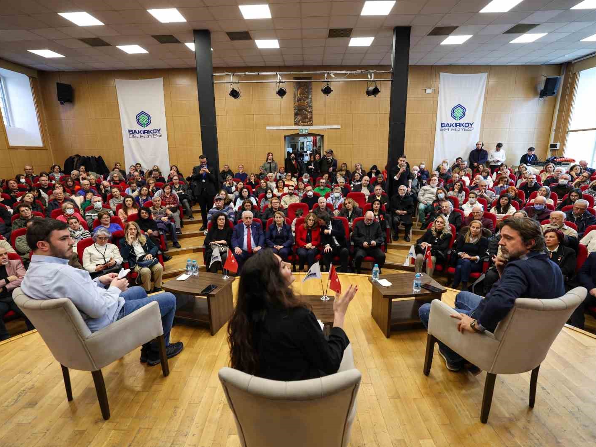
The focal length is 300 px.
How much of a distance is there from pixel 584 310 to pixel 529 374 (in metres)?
1.33

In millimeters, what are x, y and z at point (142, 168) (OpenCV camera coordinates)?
(-5587, -1969, 10714)

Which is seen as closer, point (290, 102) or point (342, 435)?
point (342, 435)

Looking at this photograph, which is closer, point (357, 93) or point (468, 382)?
point (468, 382)

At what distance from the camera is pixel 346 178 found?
9585mm

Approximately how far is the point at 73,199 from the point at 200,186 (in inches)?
102

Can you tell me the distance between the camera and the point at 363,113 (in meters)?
10.5

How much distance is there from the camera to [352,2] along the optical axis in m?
5.50

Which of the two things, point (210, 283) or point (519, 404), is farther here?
point (210, 283)

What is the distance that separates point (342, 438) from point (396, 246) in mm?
5179

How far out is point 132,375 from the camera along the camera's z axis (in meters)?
2.55

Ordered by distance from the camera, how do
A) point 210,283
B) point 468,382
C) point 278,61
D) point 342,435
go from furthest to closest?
point 278,61 > point 210,283 > point 468,382 > point 342,435

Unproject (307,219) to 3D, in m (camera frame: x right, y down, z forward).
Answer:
(0.15, -0.07, 5.01)

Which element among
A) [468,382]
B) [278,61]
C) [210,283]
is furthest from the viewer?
[278,61]

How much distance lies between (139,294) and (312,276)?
5.37 ft

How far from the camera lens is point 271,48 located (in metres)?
8.10

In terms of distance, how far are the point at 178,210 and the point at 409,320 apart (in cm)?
554

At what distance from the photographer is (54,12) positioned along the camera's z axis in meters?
5.78

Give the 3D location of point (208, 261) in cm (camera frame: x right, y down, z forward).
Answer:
(-149, 63, 493)

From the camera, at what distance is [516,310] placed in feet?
5.72

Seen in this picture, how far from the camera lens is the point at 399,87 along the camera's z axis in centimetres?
657

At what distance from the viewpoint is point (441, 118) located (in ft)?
33.9

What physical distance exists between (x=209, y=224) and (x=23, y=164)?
8541 millimetres
